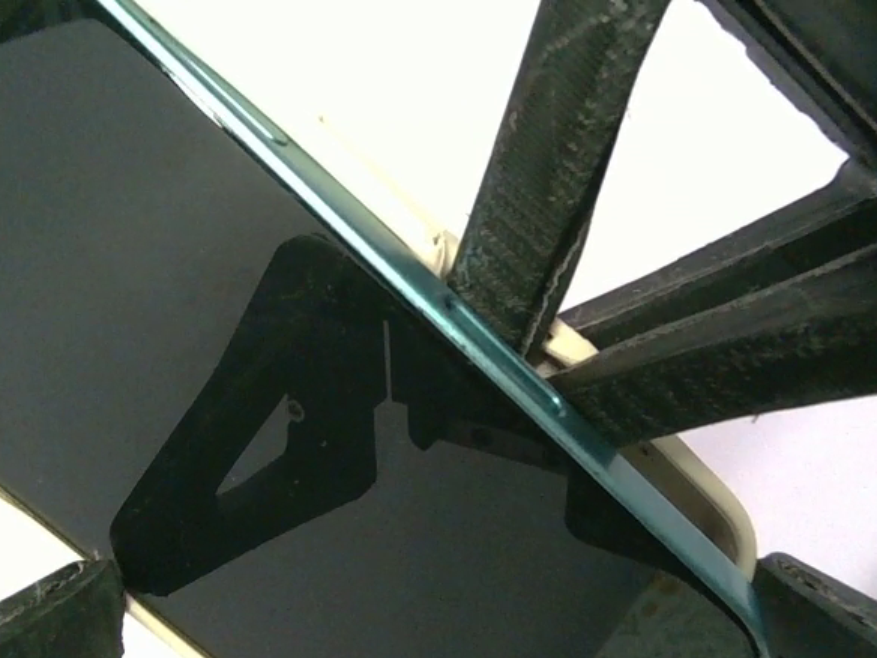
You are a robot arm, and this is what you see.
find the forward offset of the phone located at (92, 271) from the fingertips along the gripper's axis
Around 0.006 m.
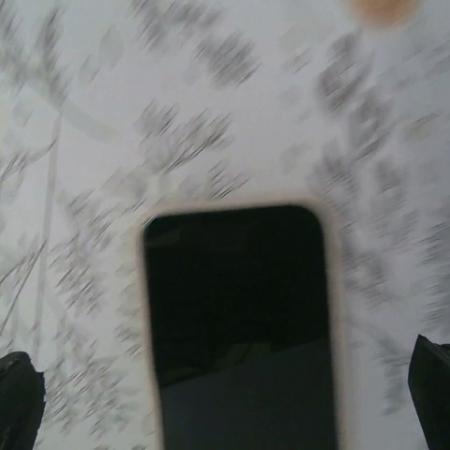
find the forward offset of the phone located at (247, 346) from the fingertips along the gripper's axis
Around 0.055 m.
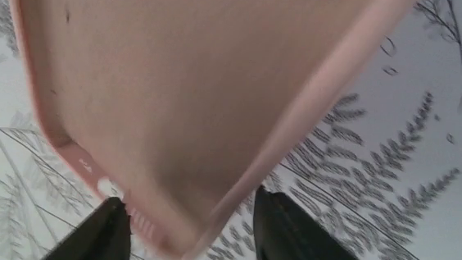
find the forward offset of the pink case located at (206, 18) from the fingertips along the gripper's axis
Around 0.048 m.
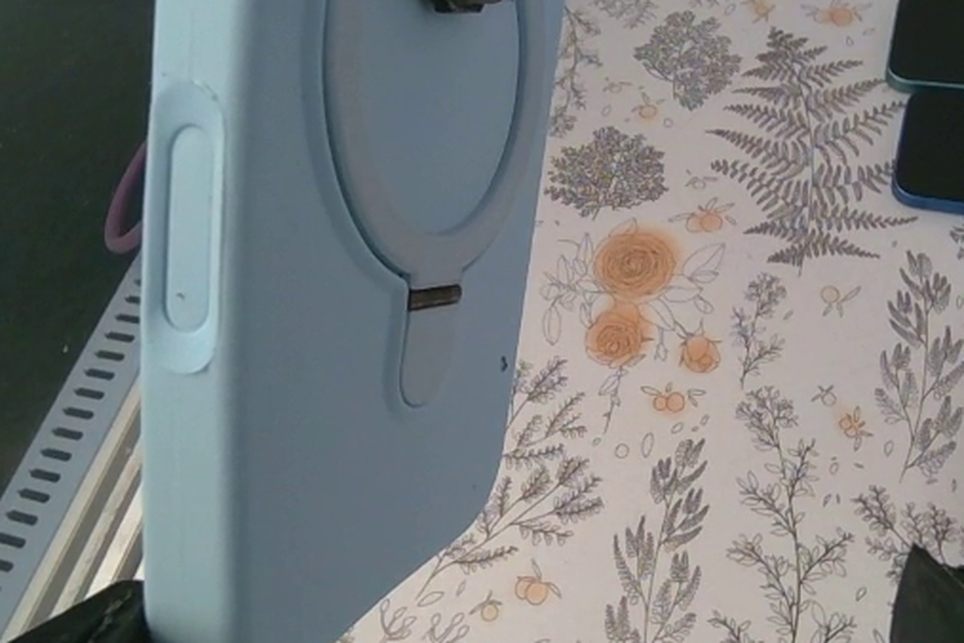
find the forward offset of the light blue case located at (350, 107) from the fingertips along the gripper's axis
Around 0.014 m.
